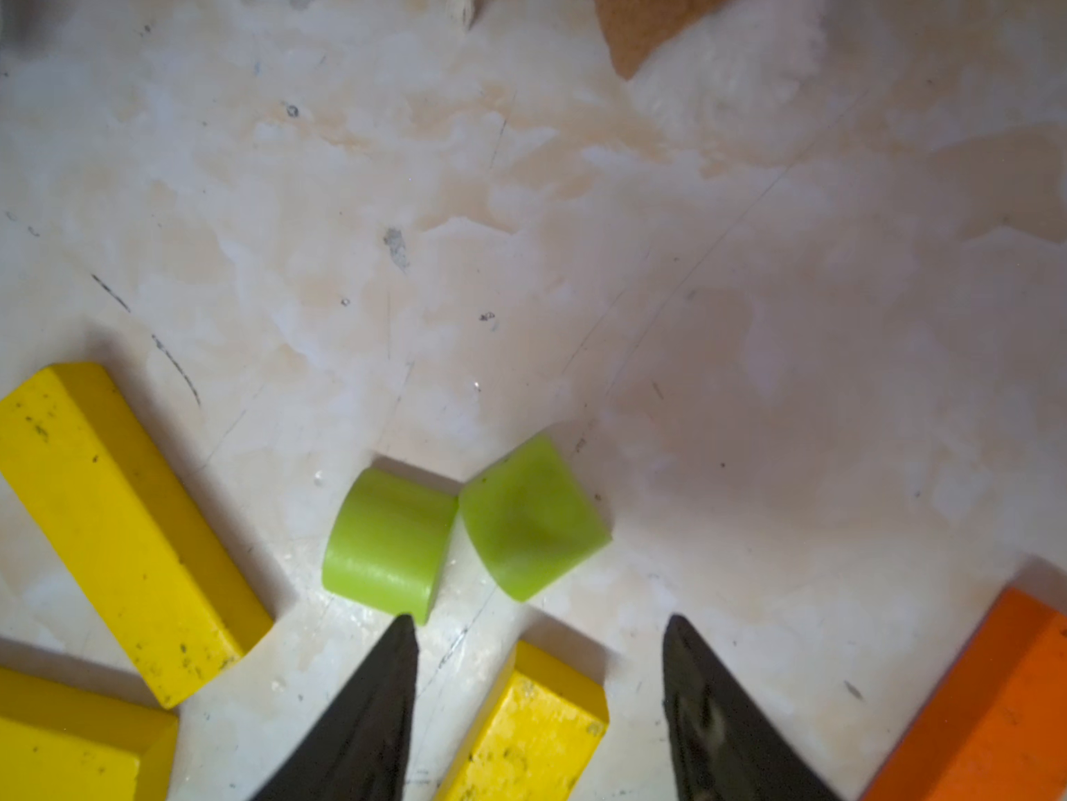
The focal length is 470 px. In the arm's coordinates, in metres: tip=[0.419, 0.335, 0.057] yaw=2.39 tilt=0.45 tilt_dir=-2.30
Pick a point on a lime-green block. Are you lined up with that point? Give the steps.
Lime-green block: pixel (534, 524)
Going straight down, the gripper lands at: (530, 586)
Error right in the image ~ 0.001 m
Error up in the image ~ 0.016 m
Image right, in the arm's axes = (cos(yaw), sin(yaw)) = (cos(2.39), sin(2.39)) = (-0.731, 0.683)
Image up, in the arm's axes = (-sin(yaw), cos(yaw)) = (-0.683, -0.731)
Move = error right * image right + error up * image up = 0.001 * (-0.731, 0.683) + 0.016 * (-0.683, -0.731) = (-0.012, -0.011) m
Goal = tip + move = (0.419, 0.335) + (-0.012, -0.011) = (0.407, 0.324) m
Distance to move = sqrt((-0.012)**2 + (-0.011)**2) = 0.016 m
Lined up (within 0.02 m)? 0.016 < 0.02, so yes
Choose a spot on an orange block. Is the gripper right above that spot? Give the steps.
Orange block: pixel (1023, 709)
Going straight down, the gripper lands at: (530, 586)
Error right in the image ~ 0.133 m
Error up in the image ~ -0.030 m
Image right, in the arm's axes = (cos(yaw), sin(yaw)) = (cos(2.39), sin(2.39)) = (-0.731, 0.683)
Image up, in the arm's axes = (-sin(yaw), cos(yaw)) = (-0.683, -0.731)
Move = error right * image right + error up * image up = 0.133 * (-0.731, 0.683) + (-0.030) * (-0.683, -0.731) = (-0.077, 0.113) m
Goal = tip + move = (0.419, 0.335) + (-0.077, 0.113) = (0.342, 0.448) m
Distance to move = sqrt((-0.077)**2 + 0.113**2) = 0.137 m
Lined up (within 0.02 m)? 0.137 >= 0.02, so no
